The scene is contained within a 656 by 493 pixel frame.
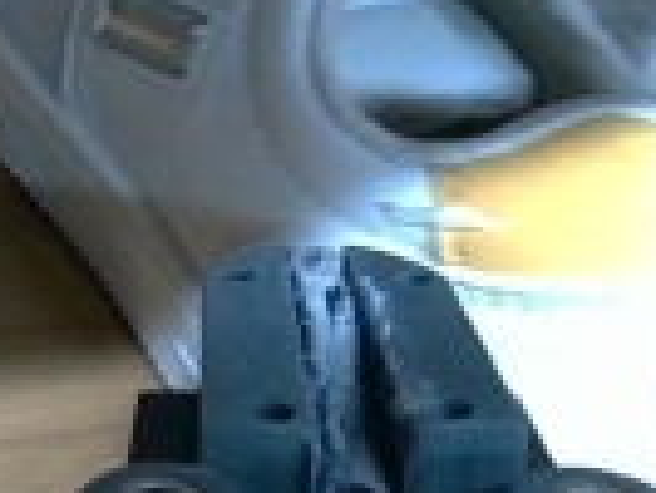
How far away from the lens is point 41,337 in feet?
0.505

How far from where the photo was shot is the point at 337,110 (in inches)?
4.36

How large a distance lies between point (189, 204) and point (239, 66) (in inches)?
0.69

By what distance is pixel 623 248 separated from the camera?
0.120 meters

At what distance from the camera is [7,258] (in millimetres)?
163

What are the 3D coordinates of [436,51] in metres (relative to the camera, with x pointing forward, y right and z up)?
(0.134, 0.013, 0.024)

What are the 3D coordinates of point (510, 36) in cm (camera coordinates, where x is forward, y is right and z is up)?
(13.1, 2.1, 2.5)

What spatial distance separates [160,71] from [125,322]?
4.7 centimetres

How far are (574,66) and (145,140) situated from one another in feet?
0.178

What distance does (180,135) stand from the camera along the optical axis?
13.3 cm

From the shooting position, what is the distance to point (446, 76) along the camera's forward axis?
0.133 metres

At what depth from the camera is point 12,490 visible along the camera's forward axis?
0.133 metres

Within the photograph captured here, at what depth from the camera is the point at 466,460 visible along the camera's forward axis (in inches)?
2.91

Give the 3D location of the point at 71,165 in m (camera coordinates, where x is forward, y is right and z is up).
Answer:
(0.150, -0.037, 0.012)

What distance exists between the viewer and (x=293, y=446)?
0.251ft
